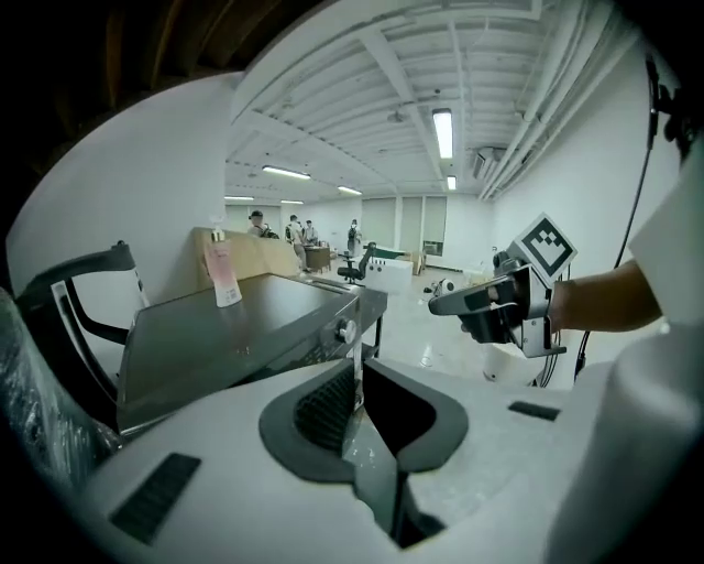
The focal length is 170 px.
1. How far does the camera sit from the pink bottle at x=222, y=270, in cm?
39.4
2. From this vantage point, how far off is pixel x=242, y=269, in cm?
69.9
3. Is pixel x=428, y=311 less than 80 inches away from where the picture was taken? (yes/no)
no
